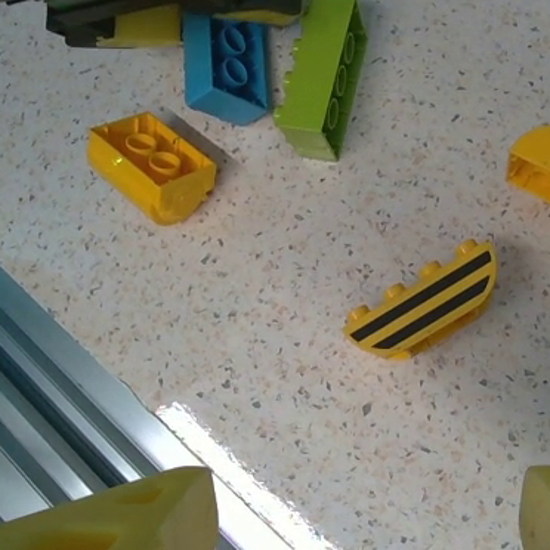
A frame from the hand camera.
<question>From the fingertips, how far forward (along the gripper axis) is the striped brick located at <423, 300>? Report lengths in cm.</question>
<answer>11.8</answer>
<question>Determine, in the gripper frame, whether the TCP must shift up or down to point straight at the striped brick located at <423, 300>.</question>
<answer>down</answer>
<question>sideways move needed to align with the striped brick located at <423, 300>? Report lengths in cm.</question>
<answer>right: 2.2</answer>
